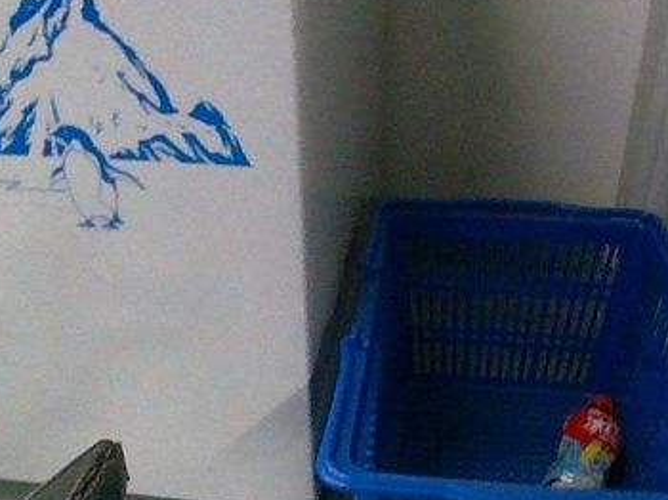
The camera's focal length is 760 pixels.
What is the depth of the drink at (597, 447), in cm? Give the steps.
Physical size ≈ 5.9 cm
Opposite edges: (562, 436), (616, 453)
Size in the image = √((616 − 562)² + (453 − 436)²) = 57 px
Distance from the camera = focal length × physical size / size in the image = 760 × 5.9 / 57 = 78.7 cm
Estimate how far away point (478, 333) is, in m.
0.930
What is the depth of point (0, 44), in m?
0.536
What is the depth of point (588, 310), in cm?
90.0
